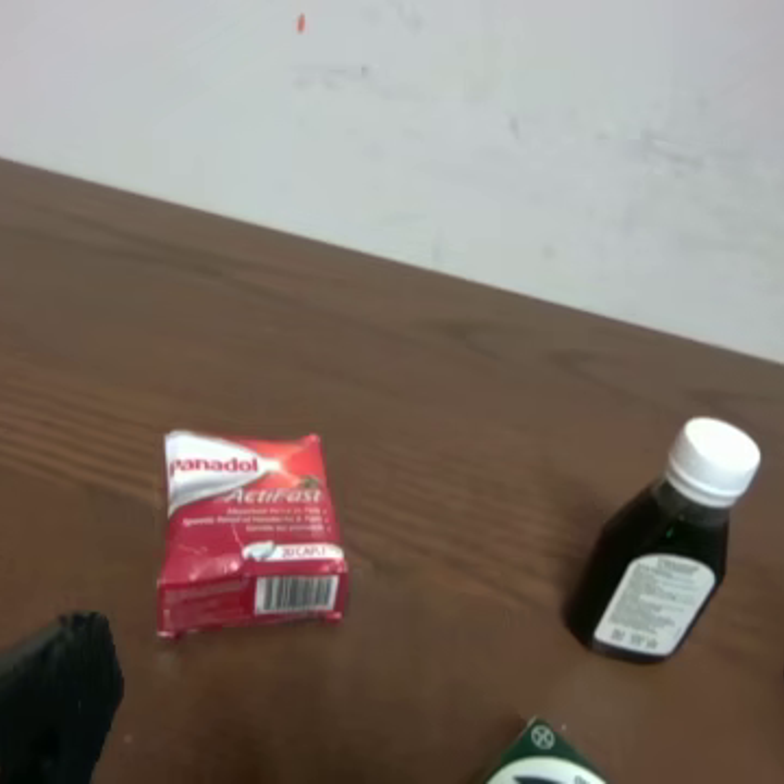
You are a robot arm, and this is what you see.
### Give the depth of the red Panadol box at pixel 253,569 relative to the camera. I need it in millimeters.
265 mm from the camera.

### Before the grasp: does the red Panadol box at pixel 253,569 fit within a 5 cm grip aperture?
no

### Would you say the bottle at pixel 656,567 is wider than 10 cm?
no

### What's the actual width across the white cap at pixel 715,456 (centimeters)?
Close to 2.9 cm.

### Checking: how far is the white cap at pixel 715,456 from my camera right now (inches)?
Around 10.0 in.

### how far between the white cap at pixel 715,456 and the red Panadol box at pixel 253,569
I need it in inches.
About 6.9 in apart.

